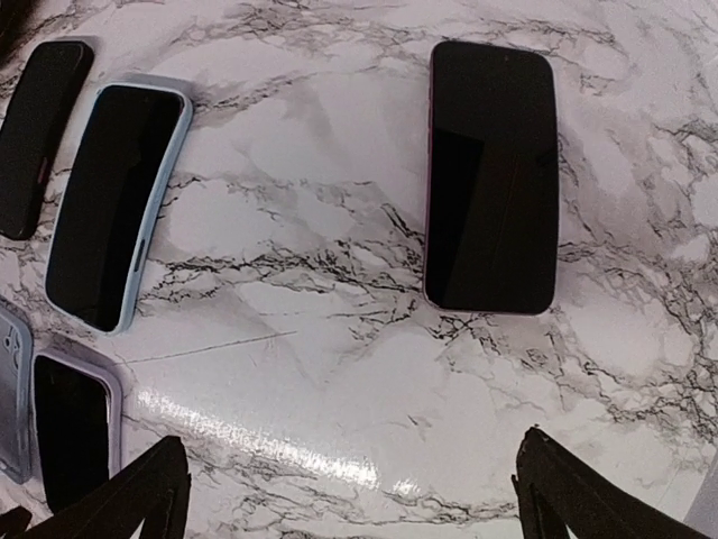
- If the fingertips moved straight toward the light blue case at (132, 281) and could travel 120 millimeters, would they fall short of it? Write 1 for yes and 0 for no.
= 1
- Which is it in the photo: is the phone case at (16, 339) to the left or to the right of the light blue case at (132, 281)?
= left
